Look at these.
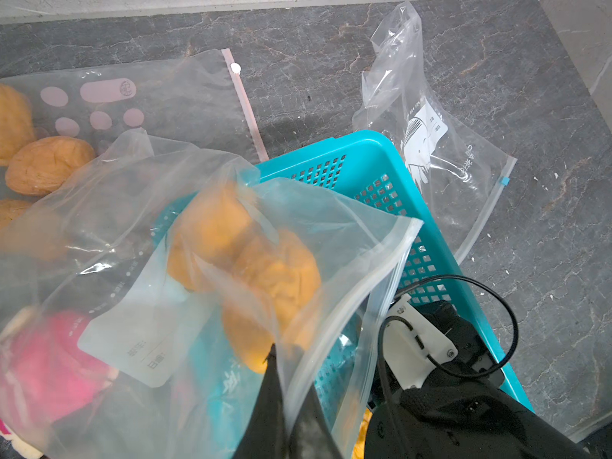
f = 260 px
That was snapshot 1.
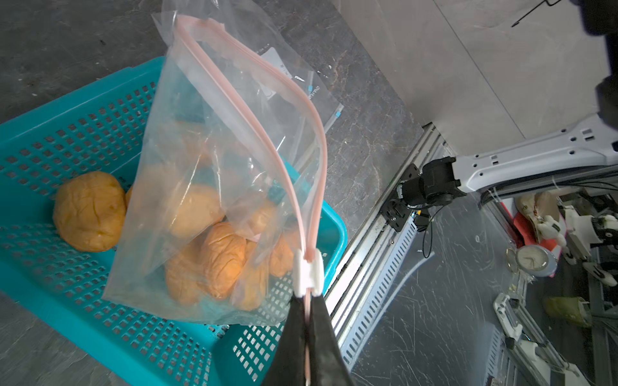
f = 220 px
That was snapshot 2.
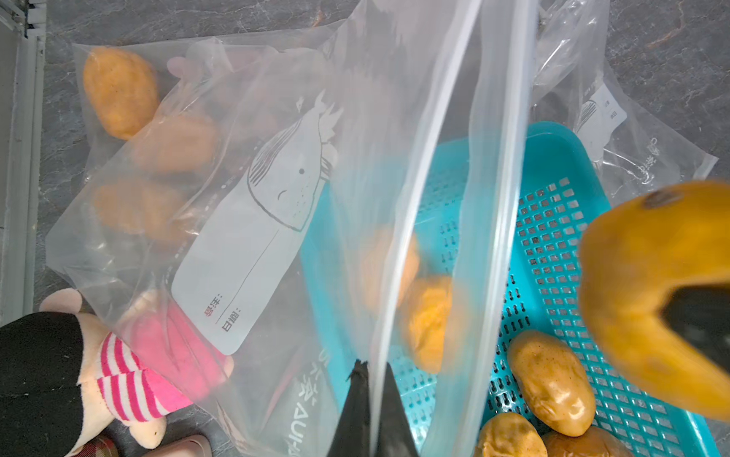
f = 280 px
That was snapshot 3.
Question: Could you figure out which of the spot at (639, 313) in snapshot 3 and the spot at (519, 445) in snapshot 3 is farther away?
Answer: the spot at (519, 445) in snapshot 3

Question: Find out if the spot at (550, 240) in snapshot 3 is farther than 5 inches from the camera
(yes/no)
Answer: yes

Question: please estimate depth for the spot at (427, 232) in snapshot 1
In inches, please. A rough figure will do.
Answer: around 11 inches

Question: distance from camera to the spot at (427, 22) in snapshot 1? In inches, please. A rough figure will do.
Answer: around 20 inches

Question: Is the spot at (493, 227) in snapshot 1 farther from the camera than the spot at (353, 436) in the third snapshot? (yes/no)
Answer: yes

